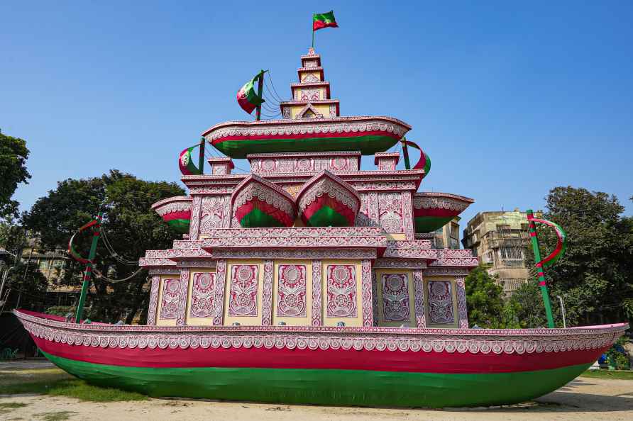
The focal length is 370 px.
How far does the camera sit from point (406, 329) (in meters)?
8.45

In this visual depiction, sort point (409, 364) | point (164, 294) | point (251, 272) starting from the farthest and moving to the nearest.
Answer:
point (164, 294) → point (251, 272) → point (409, 364)

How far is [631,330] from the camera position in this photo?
27.7 m

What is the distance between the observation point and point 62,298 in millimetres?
34406

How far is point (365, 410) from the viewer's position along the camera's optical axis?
843 cm

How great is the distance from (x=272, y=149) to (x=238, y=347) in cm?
794

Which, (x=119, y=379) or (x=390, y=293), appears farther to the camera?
(x=390, y=293)

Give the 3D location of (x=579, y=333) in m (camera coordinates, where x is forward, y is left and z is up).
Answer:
(8.58, -6.03, -2.82)

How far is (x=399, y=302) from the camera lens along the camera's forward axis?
11.1m

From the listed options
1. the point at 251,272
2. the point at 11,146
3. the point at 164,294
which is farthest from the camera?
the point at 11,146

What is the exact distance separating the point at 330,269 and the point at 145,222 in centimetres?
1790

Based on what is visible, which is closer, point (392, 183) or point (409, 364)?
point (409, 364)

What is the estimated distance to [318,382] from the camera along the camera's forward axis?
855 centimetres

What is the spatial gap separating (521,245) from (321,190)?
37.3 meters

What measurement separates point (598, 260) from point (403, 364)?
23842 mm

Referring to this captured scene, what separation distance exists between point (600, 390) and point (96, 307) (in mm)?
26593

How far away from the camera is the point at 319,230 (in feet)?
35.3

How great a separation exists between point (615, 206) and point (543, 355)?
24.6 m

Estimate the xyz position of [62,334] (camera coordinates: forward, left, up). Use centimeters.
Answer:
(974, 662, -322)

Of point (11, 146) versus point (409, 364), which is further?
point (11, 146)

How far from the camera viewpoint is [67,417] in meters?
7.12

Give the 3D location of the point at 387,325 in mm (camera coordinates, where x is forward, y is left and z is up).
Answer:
(10852, -2068, -3344)

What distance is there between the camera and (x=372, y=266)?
36.9ft
